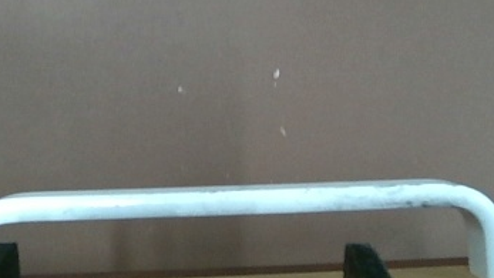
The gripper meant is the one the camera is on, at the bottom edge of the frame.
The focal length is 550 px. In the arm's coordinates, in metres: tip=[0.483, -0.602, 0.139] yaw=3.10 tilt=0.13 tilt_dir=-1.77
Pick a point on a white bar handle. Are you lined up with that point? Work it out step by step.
White bar handle: pixel (225, 203)
Where the gripper would land: (193, 187)
Error right in the picture ≈ 0.014 m
Error up in the picture ≈ 0.020 m (measured in the arm's xy plane; from this camera angle, the point appears below the landing spot)
Picture right, in the arm's axes = (cos(yaw), sin(yaw)) = (cos(3.10), sin(3.10)) = (-0.999, 0.042)
Picture up, in the arm's axes = (-sin(yaw), cos(yaw)) = (-0.042, -0.999)
Move = error right * picture right + error up * picture up = 0.014 * (-0.999, 0.042) + 0.020 * (-0.042, -0.999) = (-0.015, -0.019) m
New position = tip + move = (0.483, -0.602) + (-0.015, -0.019) = (0.468, -0.621) m
Distance to move = sqrt((-0.015)^2 + (-0.019)^2) = 0.024 m
Lined up (within 0.02 m)? 0.024 >= 0.02, so no
